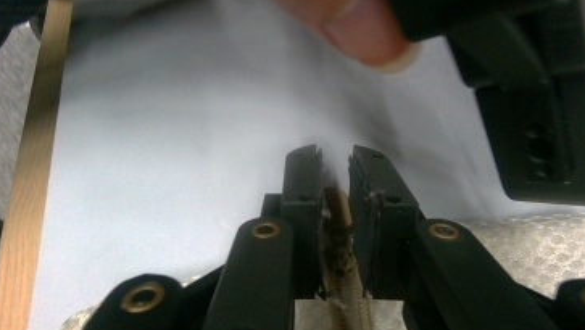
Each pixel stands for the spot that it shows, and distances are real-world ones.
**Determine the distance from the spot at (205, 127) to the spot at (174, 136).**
1.1 centimeters

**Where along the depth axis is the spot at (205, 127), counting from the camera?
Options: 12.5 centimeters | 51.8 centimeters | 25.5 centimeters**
12.5 centimeters

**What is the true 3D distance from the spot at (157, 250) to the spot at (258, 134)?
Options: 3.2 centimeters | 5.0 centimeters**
5.0 centimeters

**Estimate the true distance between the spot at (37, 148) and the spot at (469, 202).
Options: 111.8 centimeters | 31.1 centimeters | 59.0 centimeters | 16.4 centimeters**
16.4 centimeters

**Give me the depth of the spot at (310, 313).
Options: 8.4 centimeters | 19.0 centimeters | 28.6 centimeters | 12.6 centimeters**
8.4 centimeters

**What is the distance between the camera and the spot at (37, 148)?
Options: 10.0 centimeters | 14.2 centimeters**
14.2 centimeters

